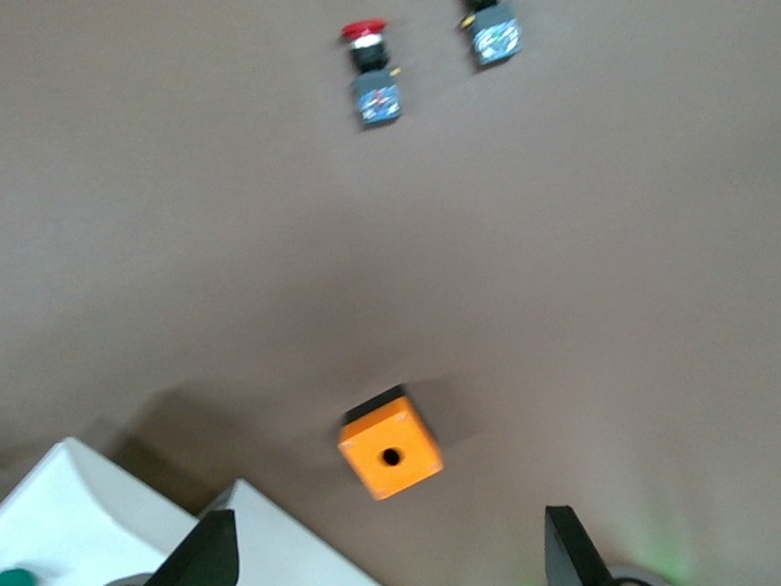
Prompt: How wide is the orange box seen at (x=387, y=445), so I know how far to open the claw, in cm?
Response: Approx. 8.3 cm

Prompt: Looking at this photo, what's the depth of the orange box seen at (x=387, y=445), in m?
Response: Approx. 0.509 m

